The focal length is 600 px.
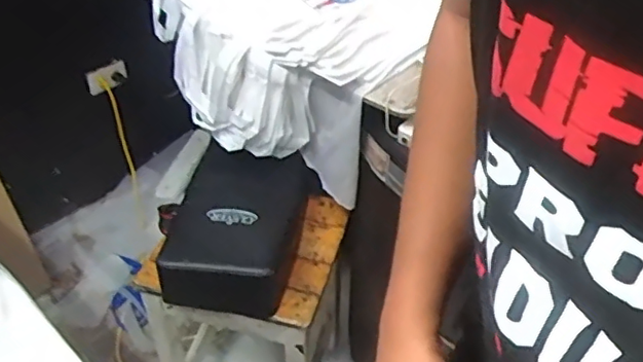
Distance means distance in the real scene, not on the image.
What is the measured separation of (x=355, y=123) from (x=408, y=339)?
617mm

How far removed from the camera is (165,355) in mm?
1177

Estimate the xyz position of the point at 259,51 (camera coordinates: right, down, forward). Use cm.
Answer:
(-10.1, -20.9, 98.0)

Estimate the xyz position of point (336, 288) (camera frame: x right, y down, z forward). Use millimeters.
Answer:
(33, 237, 1334)

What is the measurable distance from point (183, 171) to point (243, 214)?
3.033 feet

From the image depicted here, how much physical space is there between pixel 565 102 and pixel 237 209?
0.86 metres

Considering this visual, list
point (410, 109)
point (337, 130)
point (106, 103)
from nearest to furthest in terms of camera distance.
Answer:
point (410, 109), point (337, 130), point (106, 103)

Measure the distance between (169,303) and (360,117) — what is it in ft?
1.46

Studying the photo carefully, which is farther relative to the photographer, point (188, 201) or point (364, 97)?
point (188, 201)

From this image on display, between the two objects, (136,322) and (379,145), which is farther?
(136,322)

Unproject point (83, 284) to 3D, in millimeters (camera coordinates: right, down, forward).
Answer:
(-641, 278, 1627)

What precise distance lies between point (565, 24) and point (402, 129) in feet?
2.38

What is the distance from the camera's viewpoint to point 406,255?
1.345 feet

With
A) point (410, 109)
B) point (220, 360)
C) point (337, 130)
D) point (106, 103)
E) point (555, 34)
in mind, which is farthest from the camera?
point (106, 103)

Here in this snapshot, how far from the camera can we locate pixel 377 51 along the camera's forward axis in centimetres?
96.9

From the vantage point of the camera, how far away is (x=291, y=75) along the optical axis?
0.97 metres

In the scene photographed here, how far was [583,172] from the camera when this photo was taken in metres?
0.22

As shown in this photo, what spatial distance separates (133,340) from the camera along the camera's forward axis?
1.46m

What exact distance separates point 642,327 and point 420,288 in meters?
0.19

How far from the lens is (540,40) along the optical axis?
219 mm

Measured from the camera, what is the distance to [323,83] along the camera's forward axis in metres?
0.96

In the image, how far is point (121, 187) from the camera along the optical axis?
1855mm

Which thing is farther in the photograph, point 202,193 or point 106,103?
point 106,103
